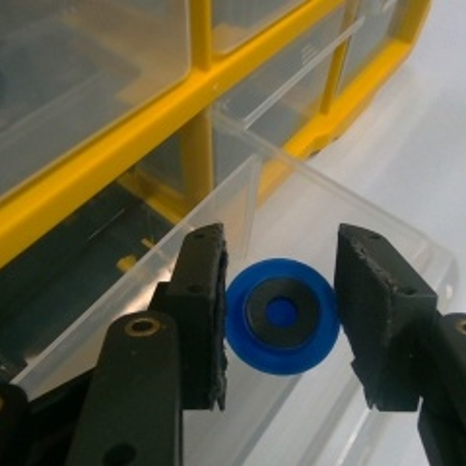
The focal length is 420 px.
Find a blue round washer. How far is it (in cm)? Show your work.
Position in the image: (276, 360)
Endpoints: (282, 259), (282, 373)
Size in the image = 373 - 259 = 114 px
True size ≈ 2.4 cm
Distance from the camera = focal length * true size / size in the image = 420 * 2.4 / 114 = 8.8 cm
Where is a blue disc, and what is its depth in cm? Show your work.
Position in the image: (282, 321)
Endpoints: (282, 259), (282, 373)
Size in the image = 373 - 259 = 114 px
True size ≈ 2.4 cm
Distance from the camera = focal length * true size / size in the image = 420 * 2.4 / 114 = 8.8 cm
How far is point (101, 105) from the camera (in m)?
0.12
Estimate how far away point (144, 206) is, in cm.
23.8
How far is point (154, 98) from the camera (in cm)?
13.3
